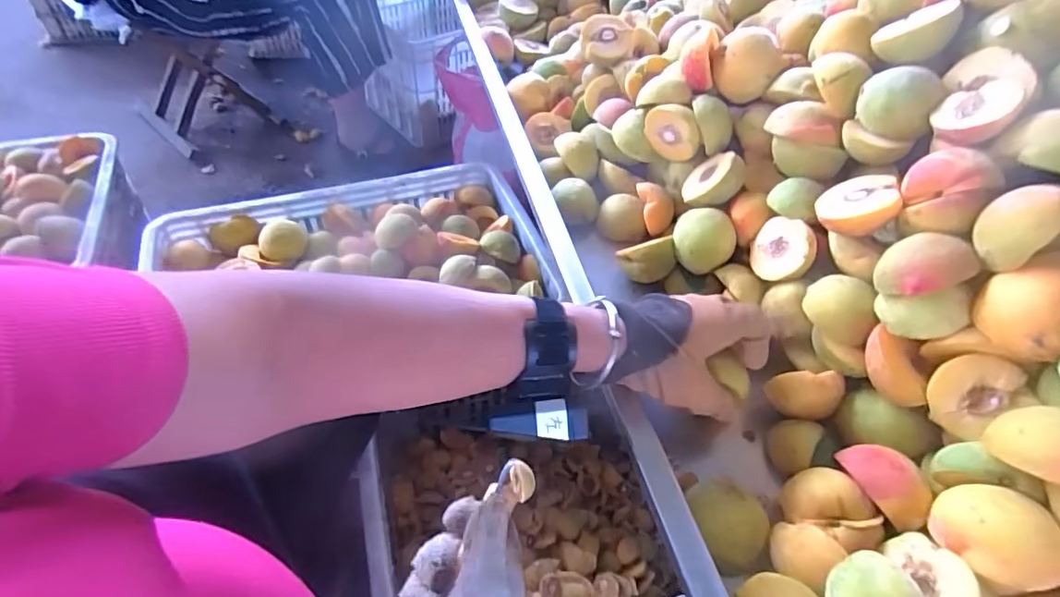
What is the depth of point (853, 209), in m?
0.429
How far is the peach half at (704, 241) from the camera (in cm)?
52.8
